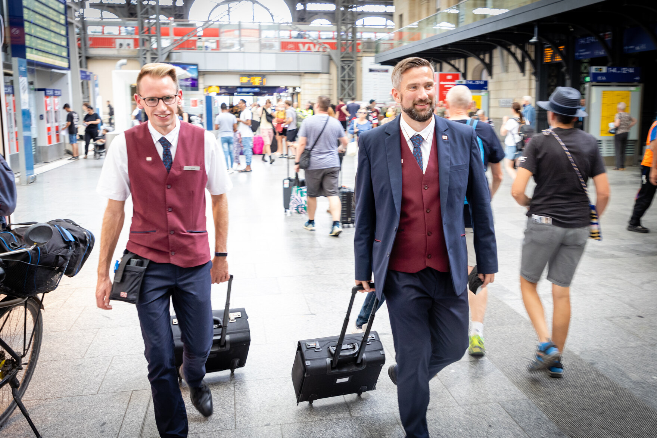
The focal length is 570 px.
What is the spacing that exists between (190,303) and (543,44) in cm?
1887

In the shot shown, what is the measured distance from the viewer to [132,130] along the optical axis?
2779 mm

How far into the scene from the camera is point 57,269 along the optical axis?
3.01 meters

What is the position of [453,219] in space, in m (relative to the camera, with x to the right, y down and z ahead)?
(0.57, 0.00, 2.61)

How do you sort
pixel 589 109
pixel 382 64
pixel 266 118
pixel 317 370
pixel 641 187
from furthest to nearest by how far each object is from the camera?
pixel 382 64 > pixel 266 118 > pixel 589 109 > pixel 641 187 > pixel 317 370

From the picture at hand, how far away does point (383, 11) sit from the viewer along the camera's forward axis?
54.5m

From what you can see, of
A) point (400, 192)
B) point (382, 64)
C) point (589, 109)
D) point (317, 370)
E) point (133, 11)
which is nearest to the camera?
point (400, 192)

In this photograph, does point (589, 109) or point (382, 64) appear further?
point (382, 64)

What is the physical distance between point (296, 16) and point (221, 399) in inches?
2066

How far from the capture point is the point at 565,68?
688 inches

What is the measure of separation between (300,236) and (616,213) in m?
5.18

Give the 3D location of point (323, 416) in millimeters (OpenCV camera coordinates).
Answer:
(-28, 1108, 3189)

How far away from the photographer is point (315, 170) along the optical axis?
7730mm

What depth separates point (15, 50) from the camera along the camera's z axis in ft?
43.9

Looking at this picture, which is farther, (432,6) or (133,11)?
(133,11)

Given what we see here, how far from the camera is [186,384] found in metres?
3.53

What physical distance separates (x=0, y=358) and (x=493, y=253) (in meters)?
2.68

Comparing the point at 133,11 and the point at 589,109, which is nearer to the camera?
the point at 589,109

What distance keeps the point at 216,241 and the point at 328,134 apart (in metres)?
4.85

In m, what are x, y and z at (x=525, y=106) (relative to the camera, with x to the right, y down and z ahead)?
(5.52, -3.15, 15.96)

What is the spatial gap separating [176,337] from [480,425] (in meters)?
1.80

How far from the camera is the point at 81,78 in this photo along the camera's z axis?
24.4 meters

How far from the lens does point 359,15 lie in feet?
180
